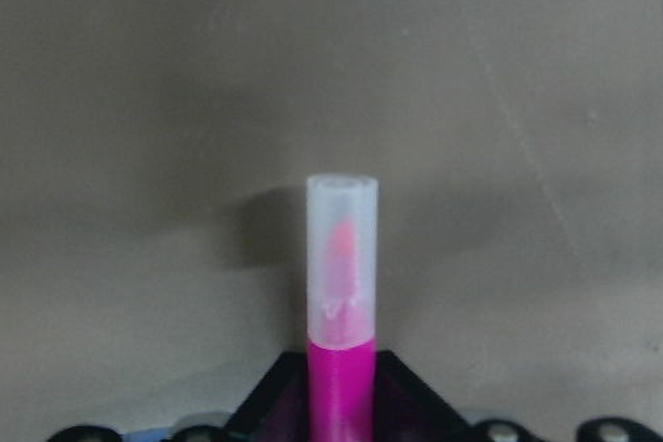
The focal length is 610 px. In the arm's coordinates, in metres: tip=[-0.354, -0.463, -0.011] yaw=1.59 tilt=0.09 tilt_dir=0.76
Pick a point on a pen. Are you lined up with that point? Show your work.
Pen: at (337, 350)
Spot straight below the gripper: (335, 380)
Offset right in the image ≈ -0.002 m
Offset up in the image ≈ 0.020 m
Image right, in the arm's axes = (cos(yaw), sin(yaw)) = (cos(1.59), sin(1.59)) = (-0.019, 1.000)
Image up, in the arm's axes = (-sin(yaw), cos(yaw)) = (-1.000, -0.019)
Move = offset right × image right + offset up × image up = -0.002 × (-0.019, 1.000) + 0.020 × (-1.000, -0.019) = (-0.020, -0.002) m
Target = tip + move = (-0.354, -0.463) + (-0.020, -0.002) = (-0.374, -0.465) m
Distance to move = √((-0.020)² + (-0.002)²) = 0.02010 m
Lined up (within 0.02 m)? 0.02010 ≥ 0.02, so no
